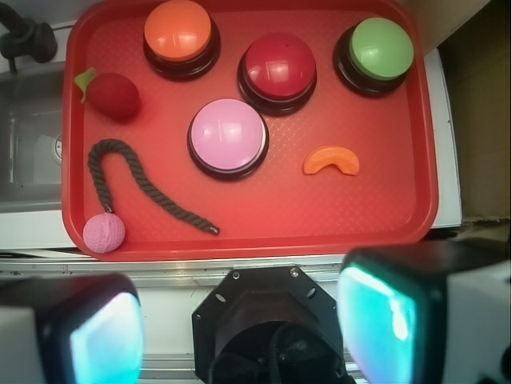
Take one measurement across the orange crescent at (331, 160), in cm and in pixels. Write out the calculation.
True size ≈ 5.9 cm
Edge pixels: (305, 160), (358, 161)
Size in the image = √((358 - 305)² + (161 - 160)²) = 53 px
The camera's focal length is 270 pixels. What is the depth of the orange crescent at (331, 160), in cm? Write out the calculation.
Distance from the camera = focal length × true size / size in the image = 270 × 5.9 / 53 = 30.1 cm
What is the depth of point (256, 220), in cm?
29.1
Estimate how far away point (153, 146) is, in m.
0.293
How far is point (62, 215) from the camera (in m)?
0.290
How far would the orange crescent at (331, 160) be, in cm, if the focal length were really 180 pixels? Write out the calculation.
Distance from the camera = focal length × true size / size in the image = 180 × 5.9 / 53 = 20.0 cm
